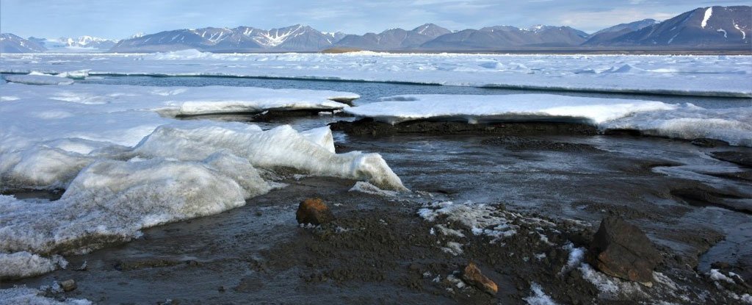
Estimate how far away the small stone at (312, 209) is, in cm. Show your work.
Edge pixels: (295, 214), (333, 215)
Physical size ≈ 34.4 cm
Apparent size = √((333 - 295)² + (215 - 214)²) = 38 px
Focal length ≈ 560 px
Depth = focal length × physical size / apparent size = 560 × 34.4 / 38 = 506.9 cm
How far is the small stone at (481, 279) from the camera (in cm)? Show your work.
Edge pixels: (464, 266), (495, 294)
Physical size ≈ 29.4 cm
Apparent size = √((495 - 464)² + (294 - 266)²) = 42 px
Depth = focal length × physical size / apparent size = 560 × 29.4 / 42 = 392.0 cm
